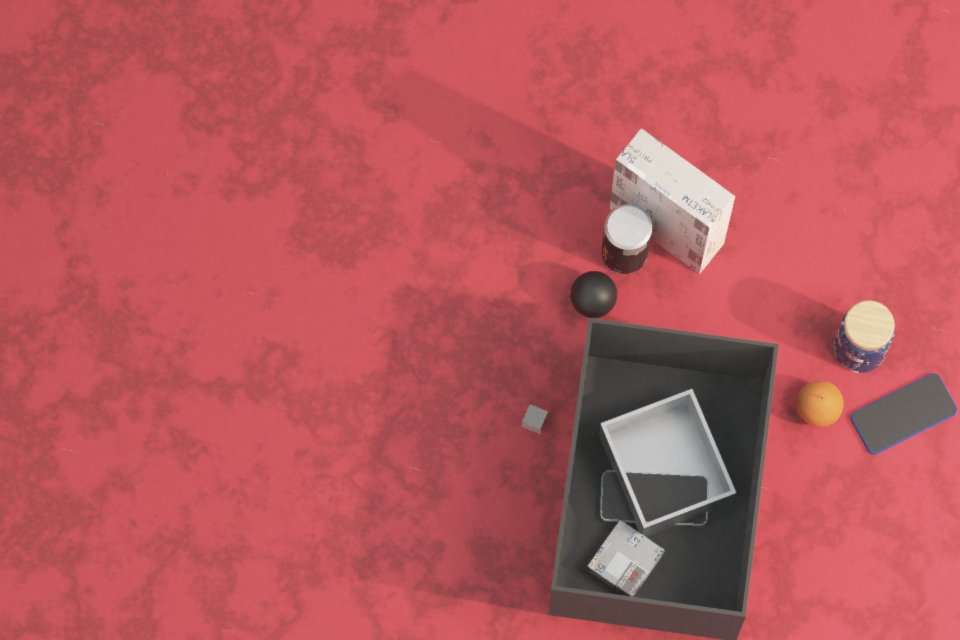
> depth of the cube at (534, 419)
Answer in a sentence.
The distance between the lens and the cube at (534, 419) is 4.61 metres.
> From the camera, how far is the can at (626, 239)? Answer in a sentence.
Looking through the camera, the can at (626, 239) is about 4.59 metres away.
> What's the length of the vector from the cube at (534, 419) to the phone at (904, 413)? Answer in a sentence.
The cube at (534, 419) and the phone at (904, 413) sit about 0.52 metres from each other.
> How far away from the viewer does the jar at (864, 336) sit? Answer in a sentence.
Looking through the camera, the jar at (864, 336) is about 4.55 metres away.
> At what distance from the camera does the phone at (904, 413) appear? Answer in a sentence.
The camera depth at the phone at (904, 413) is 4.63 metres.
> What's the z-distance of the spot at pixel (687, 392) from the camera? Answer in a sentence.
The spot at pixel (687, 392) lies at roughly 4.58 metres from the camera.
> The spot at pixel (765, 401) — depth? Answer in a sentence.
In this image, the depth of the spot at pixel (765, 401) is roughly 4.53 metres.
